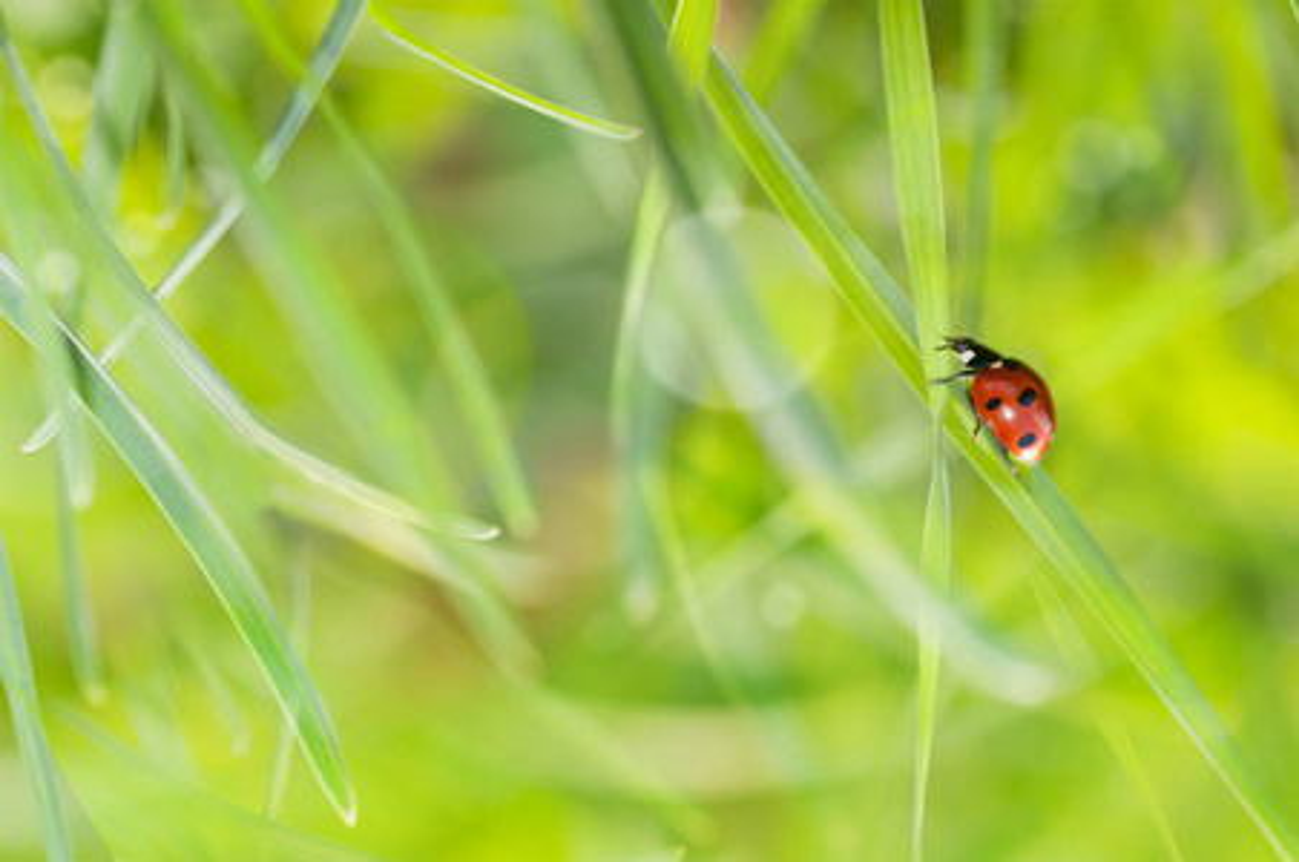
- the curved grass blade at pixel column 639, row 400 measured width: 0.3 cm
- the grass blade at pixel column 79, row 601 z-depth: 10.1 cm
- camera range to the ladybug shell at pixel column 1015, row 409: 11.1 cm
